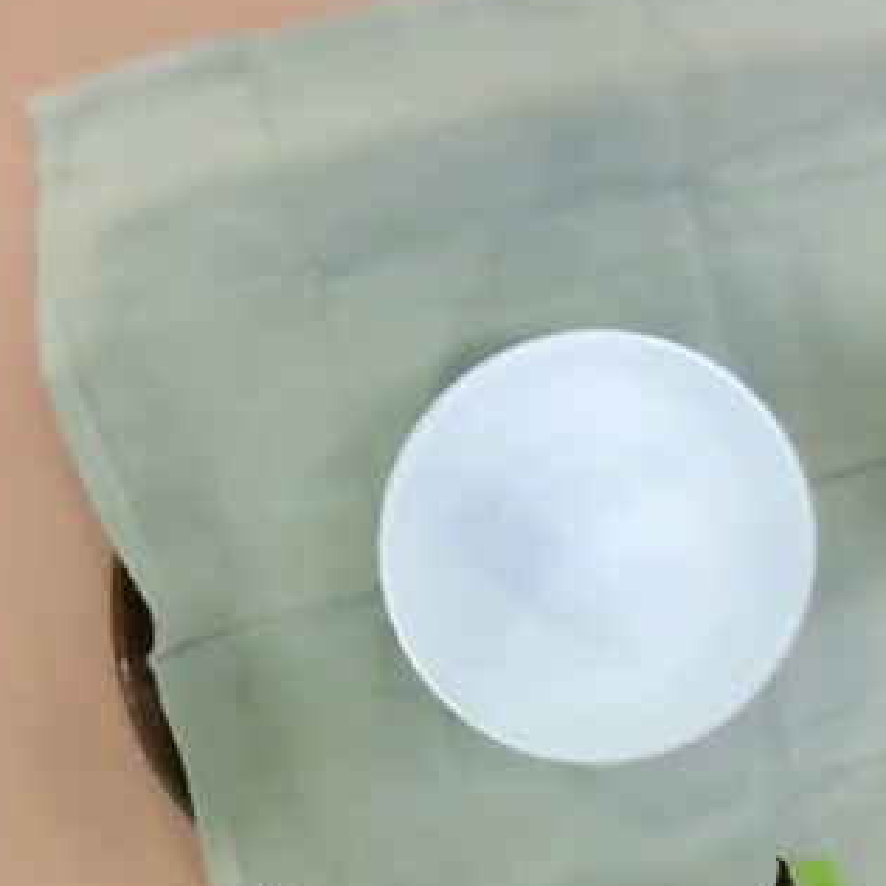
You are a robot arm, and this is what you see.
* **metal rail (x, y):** No metal rail visible
* **green mat pixel:** (313, 161)
* **pixel of the pale blue bowl:** (597, 544)
